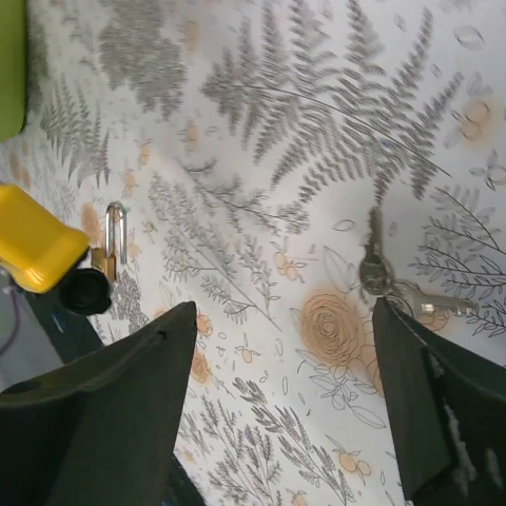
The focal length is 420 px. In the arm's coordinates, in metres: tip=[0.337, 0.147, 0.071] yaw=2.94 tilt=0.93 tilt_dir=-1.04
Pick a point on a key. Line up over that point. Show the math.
Key: pixel (376, 278)
Spot straight below the gripper: (376, 275)
Error right in the image ≈ 0.000 m
Error up in the image ≈ -0.001 m
Image right, in the arm's axes = (cos(yaw), sin(yaw)) = (cos(2.94), sin(2.94)) = (-0.980, 0.200)
Image up, in the arm's axes = (-sin(yaw), cos(yaw)) = (-0.200, -0.980)
Move = error right × image right + error up × image up = 0.000 × (-0.980, 0.200) + (-0.001) × (-0.200, -0.980) = (0.000, 0.001) m
New position = tip + move = (0.337, 0.147) + (0.000, 0.001) = (0.337, 0.148) m
Distance to move = √(0.000² + 0.001²) = 0.001 m
Already lined up (within 0.02 m)? 0.001 < 0.02, so yes
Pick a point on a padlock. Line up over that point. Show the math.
Padlock: pixel (102, 257)
Spot straight below the gripper: (376, 275)
Error right in the image ≈ -0.277 m
Error up in the image ≈ -0.034 m, after correcting for the viewing angle (in raw pixels, the point is above the landing spot)
Image right, in the arm's axes = (cos(yaw), sin(yaw)) = (cos(2.94), sin(2.94)) = (-0.980, 0.200)
Image up, in the arm's axes = (-sin(yaw), cos(yaw)) = (-0.200, -0.980)
Move = error right × image right + error up × image up = -0.277 × (-0.980, 0.200) + (-0.034) × (-0.200, -0.980) = (0.278, -0.022) m
New position = tip + move = (0.337, 0.147) + (0.278, -0.022) = (0.615, 0.125) m
Distance to move = √(0.278² + (-0.022)²) = 0.279 m
Already lined up (within 0.02 m)? 0.279 ≥ 0.02, so no
